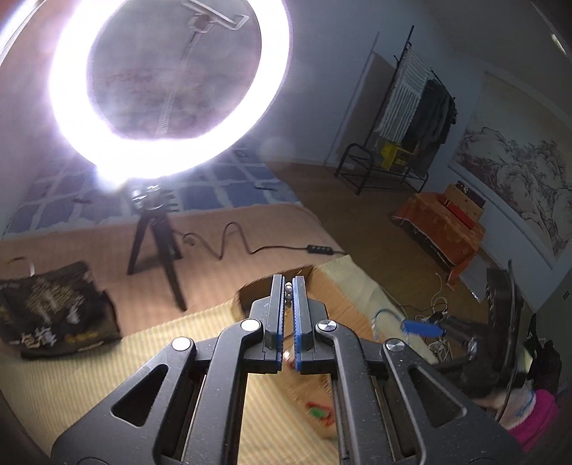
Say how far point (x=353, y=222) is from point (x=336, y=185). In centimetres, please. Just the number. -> 54.7
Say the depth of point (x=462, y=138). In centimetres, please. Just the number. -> 216.4
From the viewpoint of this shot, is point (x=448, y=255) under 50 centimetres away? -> No.
